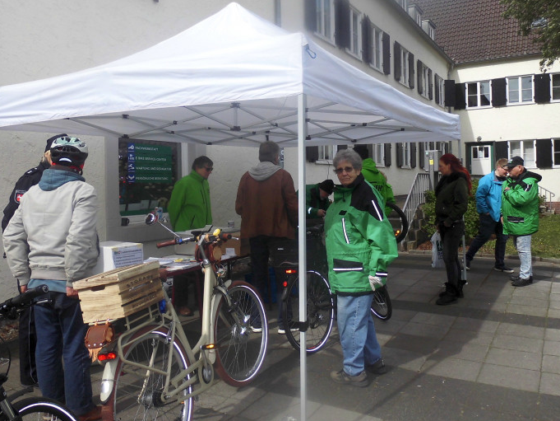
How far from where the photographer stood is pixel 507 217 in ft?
24.0

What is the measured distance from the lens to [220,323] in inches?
146

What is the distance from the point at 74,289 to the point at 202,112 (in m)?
2.39

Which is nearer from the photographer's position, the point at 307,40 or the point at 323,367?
the point at 307,40

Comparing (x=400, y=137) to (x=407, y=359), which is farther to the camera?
(x=400, y=137)

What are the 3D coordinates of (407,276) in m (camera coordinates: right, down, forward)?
(2.06, 1.06, 8.20)

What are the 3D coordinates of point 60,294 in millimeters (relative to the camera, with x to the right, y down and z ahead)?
(-1366, 522, 3176)

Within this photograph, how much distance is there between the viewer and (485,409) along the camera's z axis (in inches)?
139

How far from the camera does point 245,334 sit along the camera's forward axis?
13.1 ft

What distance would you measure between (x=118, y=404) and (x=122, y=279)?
65cm

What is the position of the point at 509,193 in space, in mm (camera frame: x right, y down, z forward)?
(3304, -249, 7295)

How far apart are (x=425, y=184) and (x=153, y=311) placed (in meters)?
11.7

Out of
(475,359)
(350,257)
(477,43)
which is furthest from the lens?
(477,43)

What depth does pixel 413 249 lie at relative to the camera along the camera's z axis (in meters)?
11.1

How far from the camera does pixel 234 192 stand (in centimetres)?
882

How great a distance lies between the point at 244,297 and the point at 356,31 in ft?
41.1

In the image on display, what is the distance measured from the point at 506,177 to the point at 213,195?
15.0 ft

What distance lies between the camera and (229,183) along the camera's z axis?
868cm

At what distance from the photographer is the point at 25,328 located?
389 cm

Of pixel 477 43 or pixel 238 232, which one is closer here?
pixel 238 232

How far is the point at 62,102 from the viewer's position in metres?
3.65

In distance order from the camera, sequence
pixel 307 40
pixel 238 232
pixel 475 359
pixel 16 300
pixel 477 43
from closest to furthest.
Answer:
pixel 16 300, pixel 307 40, pixel 475 359, pixel 238 232, pixel 477 43

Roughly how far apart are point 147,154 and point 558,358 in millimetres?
5563
